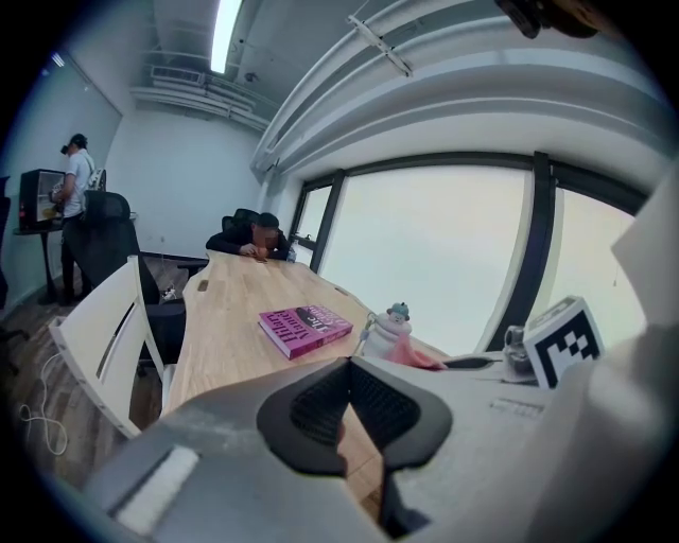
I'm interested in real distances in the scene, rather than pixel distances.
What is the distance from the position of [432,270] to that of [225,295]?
3.428ft

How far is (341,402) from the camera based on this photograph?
91 mm

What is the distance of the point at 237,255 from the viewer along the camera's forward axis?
1.027 meters

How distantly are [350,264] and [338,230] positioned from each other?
41.2cm

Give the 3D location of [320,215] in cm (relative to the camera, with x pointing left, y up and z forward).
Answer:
(28.2, 75.2, 191.5)

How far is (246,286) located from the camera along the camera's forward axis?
604mm

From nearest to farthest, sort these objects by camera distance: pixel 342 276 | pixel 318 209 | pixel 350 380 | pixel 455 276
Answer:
pixel 350 380 → pixel 455 276 → pixel 342 276 → pixel 318 209

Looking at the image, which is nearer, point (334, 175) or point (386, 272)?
point (386, 272)

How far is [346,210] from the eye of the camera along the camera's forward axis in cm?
154.4

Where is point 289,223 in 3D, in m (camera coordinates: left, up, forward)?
(0.825, 0.799, 2.289)

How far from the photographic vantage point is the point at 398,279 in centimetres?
107.7

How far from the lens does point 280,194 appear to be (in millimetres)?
2159

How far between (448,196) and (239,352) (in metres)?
1.214

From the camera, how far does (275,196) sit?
7.674 ft

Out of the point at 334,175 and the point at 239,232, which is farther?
the point at 334,175

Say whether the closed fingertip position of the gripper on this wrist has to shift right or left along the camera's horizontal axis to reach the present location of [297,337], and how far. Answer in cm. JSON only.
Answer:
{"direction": "left", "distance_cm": 11.8}

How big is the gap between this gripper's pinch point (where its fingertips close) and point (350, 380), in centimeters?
2.2

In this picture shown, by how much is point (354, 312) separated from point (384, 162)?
120.9cm

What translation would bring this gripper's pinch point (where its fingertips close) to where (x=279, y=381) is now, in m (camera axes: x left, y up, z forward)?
(0.041, -0.002, -0.039)

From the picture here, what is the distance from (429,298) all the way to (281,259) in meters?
1.137

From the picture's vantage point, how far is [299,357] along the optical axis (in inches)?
13.19

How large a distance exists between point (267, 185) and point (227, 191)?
2.686 feet

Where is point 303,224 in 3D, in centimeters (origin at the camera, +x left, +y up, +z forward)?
(57.8, 75.5, 223.8)

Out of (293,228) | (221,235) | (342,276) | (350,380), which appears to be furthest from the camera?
(293,228)

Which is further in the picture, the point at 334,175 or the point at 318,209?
the point at 318,209

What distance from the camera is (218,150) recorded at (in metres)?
1.955

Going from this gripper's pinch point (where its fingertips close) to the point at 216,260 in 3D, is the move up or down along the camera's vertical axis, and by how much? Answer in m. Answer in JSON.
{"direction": "up", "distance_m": 0.143}
